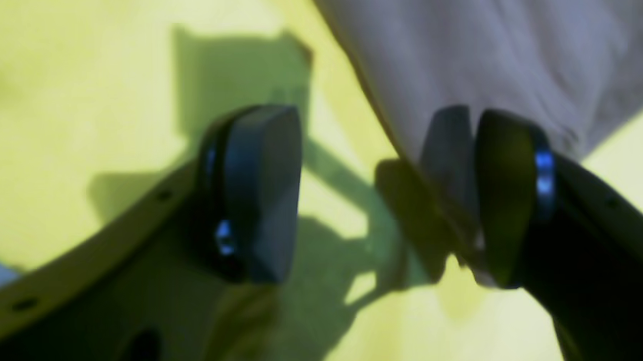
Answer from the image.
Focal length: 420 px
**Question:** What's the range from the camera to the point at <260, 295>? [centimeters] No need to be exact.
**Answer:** The depth is 18 centimeters.

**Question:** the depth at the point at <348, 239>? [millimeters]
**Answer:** 174 millimeters, roughly.

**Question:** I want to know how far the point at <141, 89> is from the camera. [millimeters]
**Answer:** Roughly 133 millimeters from the viewpoint.

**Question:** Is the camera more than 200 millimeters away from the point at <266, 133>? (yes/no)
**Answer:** No.

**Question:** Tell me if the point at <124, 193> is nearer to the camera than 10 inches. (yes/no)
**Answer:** Yes.

